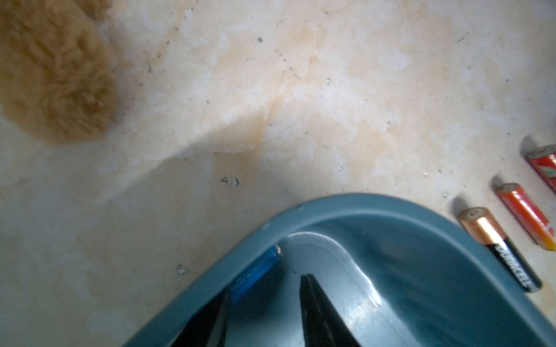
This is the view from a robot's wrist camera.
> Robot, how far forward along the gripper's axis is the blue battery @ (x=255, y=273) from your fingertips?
8 mm.
